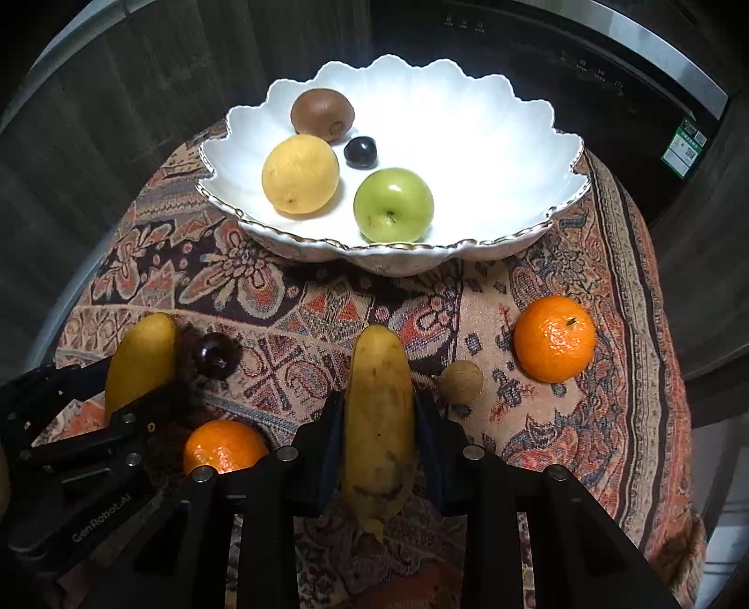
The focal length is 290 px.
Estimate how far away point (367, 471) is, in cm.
9.3
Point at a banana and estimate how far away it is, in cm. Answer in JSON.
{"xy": [378, 468], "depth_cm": 9.3}
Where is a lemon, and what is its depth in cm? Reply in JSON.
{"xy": [300, 170], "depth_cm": 15.7}
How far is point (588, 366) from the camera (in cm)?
14.7
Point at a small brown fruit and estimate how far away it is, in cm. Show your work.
Location: (461, 381)
Edges: (460, 360), (460, 404)
Apparent span = 404 − 360 = 44 px
Actual span ≈ 2.2 cm
Distance = focal length × actual span / apparent span = 290 × 2.2 / 44 = 14.5 cm
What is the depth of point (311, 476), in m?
0.071
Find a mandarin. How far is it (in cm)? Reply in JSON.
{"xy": [555, 332], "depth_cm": 12.3}
